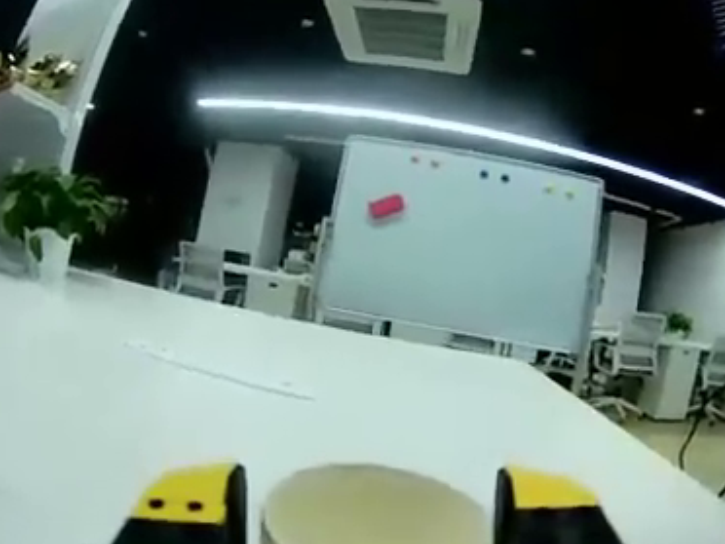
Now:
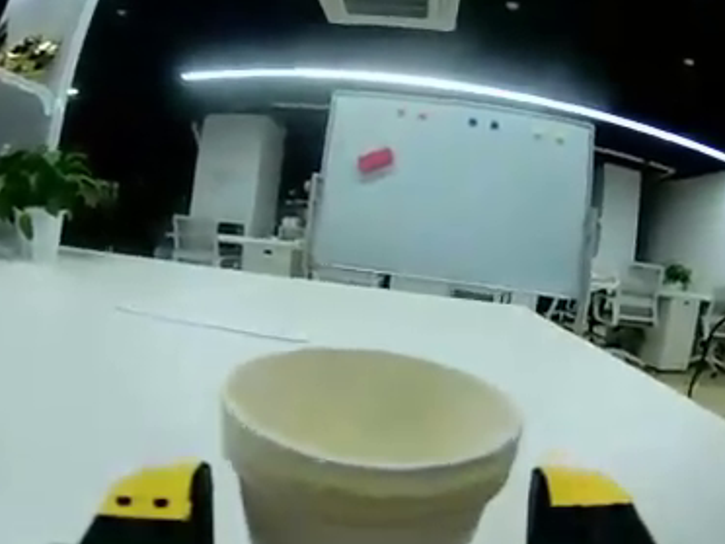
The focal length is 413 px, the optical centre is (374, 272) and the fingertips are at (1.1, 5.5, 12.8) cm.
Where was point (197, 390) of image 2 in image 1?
[202, 438]
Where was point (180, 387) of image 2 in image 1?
[183, 432]
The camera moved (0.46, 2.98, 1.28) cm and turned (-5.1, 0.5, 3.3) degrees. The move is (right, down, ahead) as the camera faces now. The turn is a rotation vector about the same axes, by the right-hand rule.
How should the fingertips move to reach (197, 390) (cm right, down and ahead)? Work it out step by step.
In image 1: (202, 438)
Lens distortion: too large to triangulate
Depth ≈ 29.4 cm
Right of the camera ≈ -13.9 cm
Down from the camera ≈ 9.3 cm
From the fingertips = (right, down, depth) − fingertips = (-13.9, 9.3, 29.4) − (1.1, 5.5, 12.8) = (-15.0, 3.8, 16.6) cm
Between the fingers? no
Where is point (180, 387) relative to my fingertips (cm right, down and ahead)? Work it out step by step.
In image 1: (183, 432)
Lens distortion: too large to triangulate
Depth ≈ 29.6 cm
Right of the camera ≈ -15.6 cm
Down from the camera ≈ 9.2 cm
From the fingertips = (right, down, depth) − fingertips = (-15.6, 9.2, 29.6) − (1.1, 5.5, 12.8) = (-16.7, 3.7, 16.8) cm
Between the fingers? no
